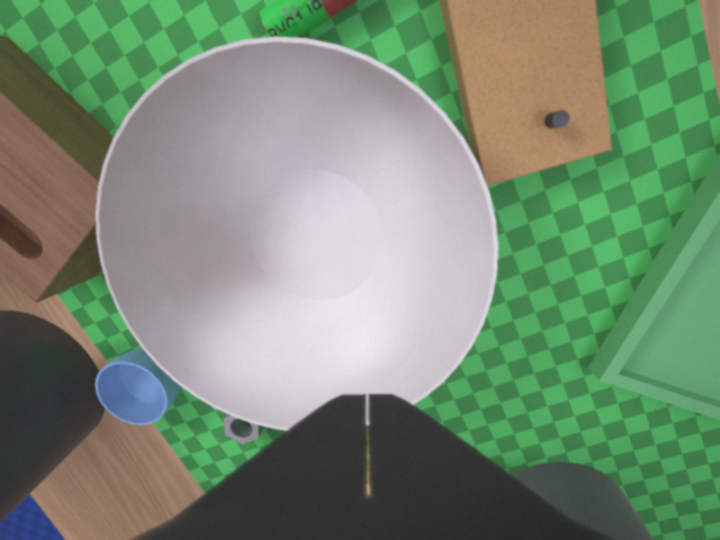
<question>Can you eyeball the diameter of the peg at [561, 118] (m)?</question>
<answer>0.006 m</answer>
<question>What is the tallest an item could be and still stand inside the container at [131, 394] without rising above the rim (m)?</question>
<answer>0.014 m</answer>
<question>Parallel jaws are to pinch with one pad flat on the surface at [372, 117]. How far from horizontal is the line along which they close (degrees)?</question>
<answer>48°</answer>
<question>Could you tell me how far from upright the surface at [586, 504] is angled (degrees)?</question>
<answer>0°</answer>
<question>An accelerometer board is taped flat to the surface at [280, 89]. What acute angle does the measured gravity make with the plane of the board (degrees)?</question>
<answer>41°</answer>
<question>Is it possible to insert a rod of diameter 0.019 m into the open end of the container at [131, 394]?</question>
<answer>Yes</answer>
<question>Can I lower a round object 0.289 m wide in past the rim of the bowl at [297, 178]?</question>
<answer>No</answer>
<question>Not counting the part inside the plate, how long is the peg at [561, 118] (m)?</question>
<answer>0.008 m</answer>
